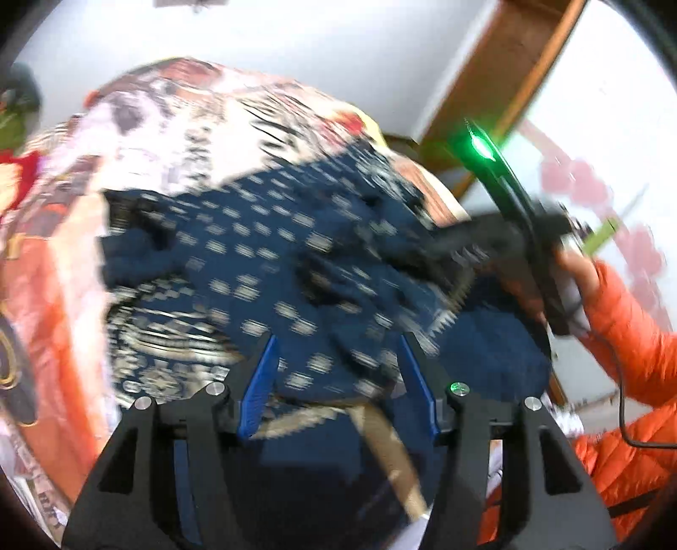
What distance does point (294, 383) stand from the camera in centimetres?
15.6

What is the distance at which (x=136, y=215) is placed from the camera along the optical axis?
232 mm

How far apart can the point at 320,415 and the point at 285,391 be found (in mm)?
28

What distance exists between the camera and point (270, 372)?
0.313ft

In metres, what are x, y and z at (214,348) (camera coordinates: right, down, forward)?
(-0.103, 0.062, 0.189)

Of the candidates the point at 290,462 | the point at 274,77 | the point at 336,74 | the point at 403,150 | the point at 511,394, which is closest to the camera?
the point at 290,462

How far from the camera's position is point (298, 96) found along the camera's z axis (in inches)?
21.58

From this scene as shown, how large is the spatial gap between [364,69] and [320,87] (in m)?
0.349

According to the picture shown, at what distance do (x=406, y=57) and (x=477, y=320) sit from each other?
2.091 metres

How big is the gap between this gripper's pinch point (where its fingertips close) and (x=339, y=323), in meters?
0.049

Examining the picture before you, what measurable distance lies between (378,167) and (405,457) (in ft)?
1.180

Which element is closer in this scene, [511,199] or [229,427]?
[229,427]

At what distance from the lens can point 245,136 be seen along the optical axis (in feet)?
1.196

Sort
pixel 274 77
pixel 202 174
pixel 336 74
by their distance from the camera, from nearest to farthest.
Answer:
pixel 202 174, pixel 274 77, pixel 336 74

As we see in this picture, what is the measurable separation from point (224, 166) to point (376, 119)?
1955mm

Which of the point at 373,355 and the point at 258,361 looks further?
the point at 373,355

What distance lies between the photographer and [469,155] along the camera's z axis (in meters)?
0.153

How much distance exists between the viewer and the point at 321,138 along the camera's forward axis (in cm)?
43.2

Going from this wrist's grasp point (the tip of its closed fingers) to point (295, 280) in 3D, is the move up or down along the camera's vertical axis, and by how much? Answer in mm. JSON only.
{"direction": "up", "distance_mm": 28}

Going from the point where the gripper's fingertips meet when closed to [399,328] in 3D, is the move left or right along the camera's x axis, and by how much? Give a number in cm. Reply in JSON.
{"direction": "right", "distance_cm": 4.3}

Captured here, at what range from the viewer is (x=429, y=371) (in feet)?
0.276

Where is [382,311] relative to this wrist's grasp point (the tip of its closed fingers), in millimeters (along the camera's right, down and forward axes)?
(32, -6, 58)

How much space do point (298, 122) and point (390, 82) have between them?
1.735m

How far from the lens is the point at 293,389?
0.502 ft

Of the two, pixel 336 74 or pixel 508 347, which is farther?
pixel 336 74

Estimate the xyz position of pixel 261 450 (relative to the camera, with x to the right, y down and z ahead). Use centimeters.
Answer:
(-5.0, 11.2, 13.1)

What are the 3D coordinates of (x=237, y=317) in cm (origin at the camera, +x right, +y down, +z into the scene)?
(-7.6, 3.4, 18.0)
